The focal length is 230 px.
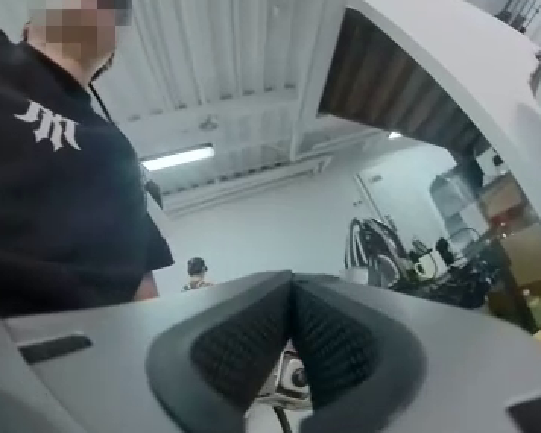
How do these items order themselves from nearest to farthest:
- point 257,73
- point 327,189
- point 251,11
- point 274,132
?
point 251,11 < point 257,73 < point 274,132 < point 327,189

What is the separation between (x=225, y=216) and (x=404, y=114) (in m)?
2.658

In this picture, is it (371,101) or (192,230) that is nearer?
(371,101)

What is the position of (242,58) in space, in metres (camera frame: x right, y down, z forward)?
(-0.243, -1.186, 1.467)

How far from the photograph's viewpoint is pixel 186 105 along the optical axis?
1767 mm

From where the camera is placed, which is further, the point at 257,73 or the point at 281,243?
the point at 281,243

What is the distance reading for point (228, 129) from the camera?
87.27 inches

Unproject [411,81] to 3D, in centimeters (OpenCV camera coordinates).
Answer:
(119.1, -110.0, 147.7)

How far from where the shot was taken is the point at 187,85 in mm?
1580

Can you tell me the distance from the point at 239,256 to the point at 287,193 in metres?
1.152

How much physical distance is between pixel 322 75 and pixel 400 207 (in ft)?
8.704

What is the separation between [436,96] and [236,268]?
3004mm

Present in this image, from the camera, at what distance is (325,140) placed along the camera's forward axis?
9.281 ft

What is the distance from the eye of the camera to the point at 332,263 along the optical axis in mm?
3112

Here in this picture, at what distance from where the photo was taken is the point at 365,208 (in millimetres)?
3358

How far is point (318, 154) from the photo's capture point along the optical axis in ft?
9.908

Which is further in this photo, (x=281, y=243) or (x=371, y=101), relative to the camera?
(x=281, y=243)

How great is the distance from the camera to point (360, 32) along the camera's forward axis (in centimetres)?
125.8

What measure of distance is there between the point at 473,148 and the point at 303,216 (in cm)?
234.9

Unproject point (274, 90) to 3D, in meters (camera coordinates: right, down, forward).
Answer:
(0.018, -1.144, 1.870)

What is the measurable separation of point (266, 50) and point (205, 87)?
0.580 m

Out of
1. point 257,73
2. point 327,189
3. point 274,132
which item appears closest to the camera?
point 257,73

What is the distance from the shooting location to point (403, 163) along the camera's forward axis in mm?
3618
